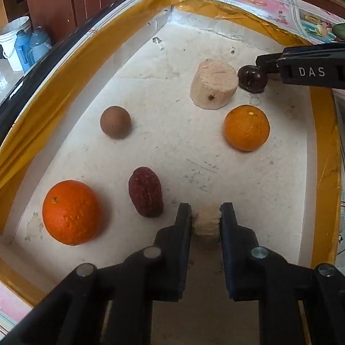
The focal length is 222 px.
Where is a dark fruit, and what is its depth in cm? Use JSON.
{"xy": [253, 78], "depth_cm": 18.4}
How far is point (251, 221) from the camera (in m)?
0.131
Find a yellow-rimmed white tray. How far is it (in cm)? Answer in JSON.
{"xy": [323, 128], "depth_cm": 15.4}
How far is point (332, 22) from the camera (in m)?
0.377
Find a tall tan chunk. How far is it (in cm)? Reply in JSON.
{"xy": [214, 83], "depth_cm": 15.7}
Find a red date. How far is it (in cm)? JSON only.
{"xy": [146, 192], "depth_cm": 11.7}
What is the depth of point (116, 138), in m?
0.147
